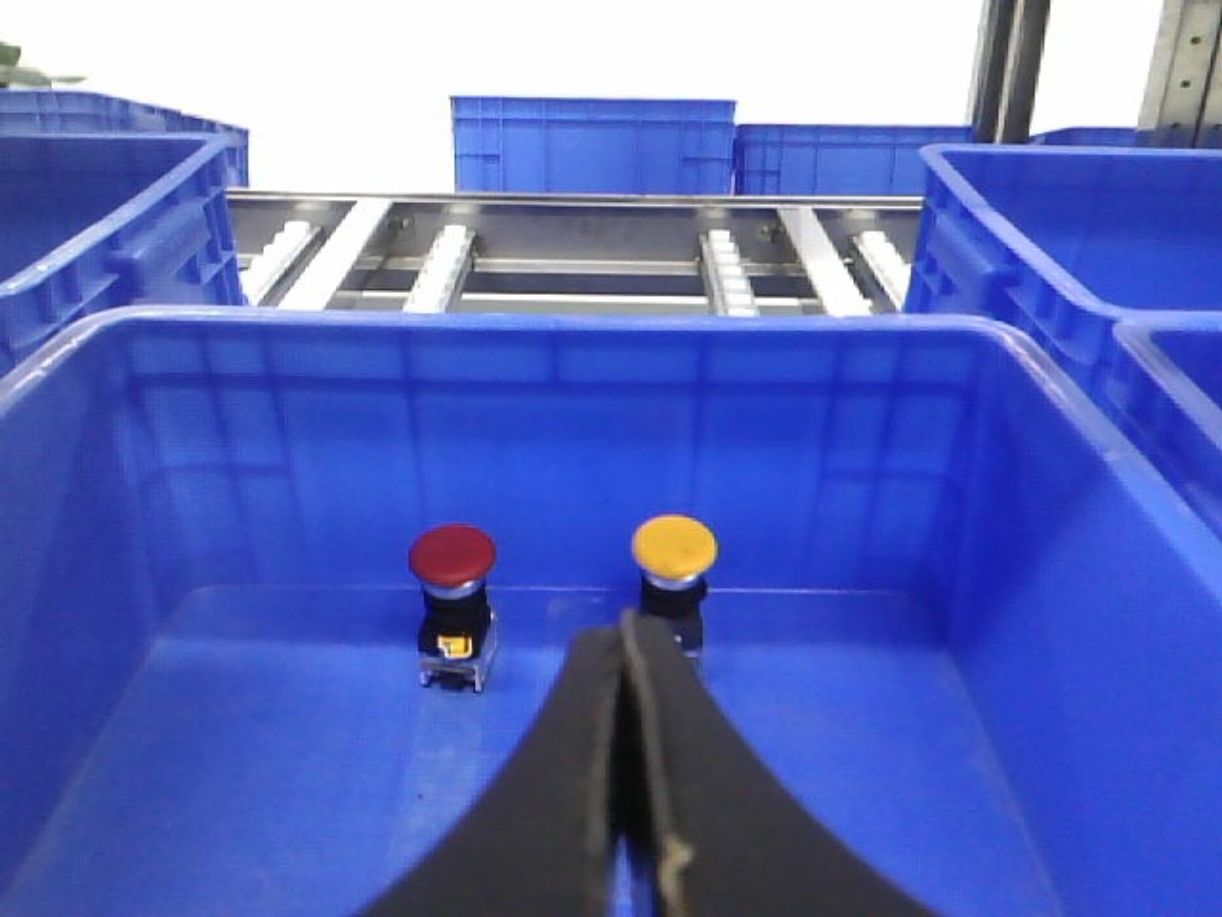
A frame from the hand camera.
how wide would u say the yellow button at x=673, y=545 is
(1) 38 millimeters
(2) 20 millimeters
(1)
Estimate the distance that separates the box at x=965, y=602 and the red button at x=451, y=554.
(1) 47 millimeters
(2) 248 millimeters
(3) 81 millimeters
(4) 142 millimeters
(2)
Estimate the distance between the camera and the box at x=965, y=602.
(1) 187 millimeters
(2) 293 millimeters
(3) 459 millimeters
(3)
Would a ruler show the red button at x=451, y=554 as wider than 50 millimeters?
(1) No
(2) Yes
(1)
How far is the yellow button at x=673, y=545 from me, looking through this camera?
(1) 861 millimeters
(2) 212 millimeters
(3) 428 millimeters
(3)
